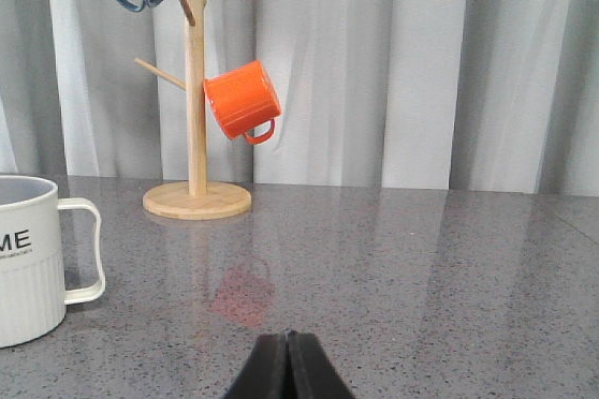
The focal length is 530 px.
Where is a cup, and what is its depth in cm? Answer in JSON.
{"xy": [1, 262], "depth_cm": 32.7}
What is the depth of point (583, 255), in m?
0.546
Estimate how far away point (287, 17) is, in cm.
69.4
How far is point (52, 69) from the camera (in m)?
0.740
